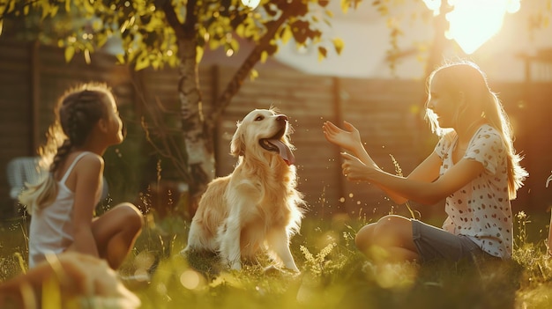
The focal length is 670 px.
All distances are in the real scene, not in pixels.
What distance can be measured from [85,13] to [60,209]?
4.67m

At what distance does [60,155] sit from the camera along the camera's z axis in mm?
3004

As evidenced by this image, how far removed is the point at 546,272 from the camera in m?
3.36

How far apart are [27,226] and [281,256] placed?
9.72 ft

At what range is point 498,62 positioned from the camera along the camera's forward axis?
19984mm

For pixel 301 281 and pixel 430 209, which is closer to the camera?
pixel 301 281

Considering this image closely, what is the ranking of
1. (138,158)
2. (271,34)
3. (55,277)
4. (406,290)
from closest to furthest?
(55,277) → (406,290) → (271,34) → (138,158)

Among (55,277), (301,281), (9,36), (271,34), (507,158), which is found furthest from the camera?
(9,36)

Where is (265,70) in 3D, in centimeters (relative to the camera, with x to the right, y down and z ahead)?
(-13, -111, 880)

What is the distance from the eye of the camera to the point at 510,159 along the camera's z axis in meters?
3.58

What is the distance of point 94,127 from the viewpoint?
3037mm

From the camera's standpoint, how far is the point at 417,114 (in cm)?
1001

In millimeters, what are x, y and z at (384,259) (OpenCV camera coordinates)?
(572, 552, 3500)

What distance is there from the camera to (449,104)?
3576mm

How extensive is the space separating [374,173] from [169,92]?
5104mm

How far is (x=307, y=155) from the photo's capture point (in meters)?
9.02

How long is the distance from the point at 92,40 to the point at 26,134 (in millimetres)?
1239

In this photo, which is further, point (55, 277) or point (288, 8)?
point (288, 8)

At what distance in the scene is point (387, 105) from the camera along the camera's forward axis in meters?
10.2

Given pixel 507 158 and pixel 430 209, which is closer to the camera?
pixel 507 158

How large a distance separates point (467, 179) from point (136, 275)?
1859 millimetres

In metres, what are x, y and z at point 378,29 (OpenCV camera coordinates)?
(5.57, -6.79, 36.12)

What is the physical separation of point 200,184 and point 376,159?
12.8 feet
